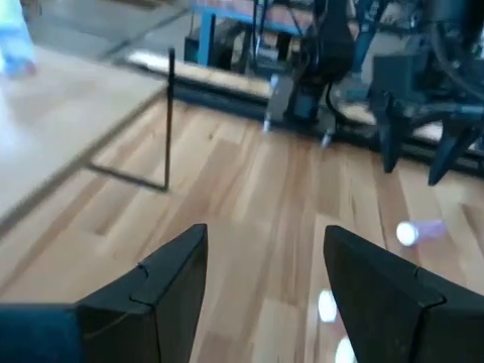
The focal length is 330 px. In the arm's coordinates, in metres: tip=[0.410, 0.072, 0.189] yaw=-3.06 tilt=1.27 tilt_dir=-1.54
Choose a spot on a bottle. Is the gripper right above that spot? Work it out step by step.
Bottle: pixel (10, 65)
Spot straight below the gripper: below the image
Error right in the image ≈ -0.209 m
Error up in the image ≈ 0.214 m
Image right, in the arm's axes = (cos(yaw), sin(yaw)) = (cos(-3.06), sin(-3.06)) = (-0.997, -0.082)
Image up, in the arm's axes = (-sin(yaw), cos(yaw)) = (0.082, -0.997)
Move = error right · image right + error up · image up = -0.209 · (-0.997, -0.082) + 0.214 · (0.082, -0.997) = (0.226, -0.196) m
New position = tip + move = (0.410, 0.072) + (0.226, -0.196) = (0.636, -0.124) m
Length of the move = √(0.226² + (-0.196)²) = 0.299 m
Lined up (within 0.02 m)? 0.299 ≥ 0.02, so no
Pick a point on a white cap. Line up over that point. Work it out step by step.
White cap: pixel (406, 230)
Spot straight below the gripper: below the image
Error right in the image ≈ 0.221 m
Error up in the image ≈ 0.208 m
Image right, in the arm's axes = (cos(yaw), sin(yaw)) = (cos(-3.06), sin(-3.06)) = (-0.997, -0.082)
Image up, in the arm's axes = (-sin(yaw), cos(yaw)) = (0.082, -0.997)
Move = error right · image right + error up · image up = 0.221 · (-0.997, -0.082) + 0.208 · (0.082, -0.997) = (-0.203, -0.225) m
New position = tip + move = (0.410, 0.072) + (-0.203, -0.225) = (0.207, -0.153) m
Length of the move = √((-0.203)² + (-0.225)²) = 0.303 m
Lined up before moving (within 0.02 m)? 0.303 ≥ 0.02, so no
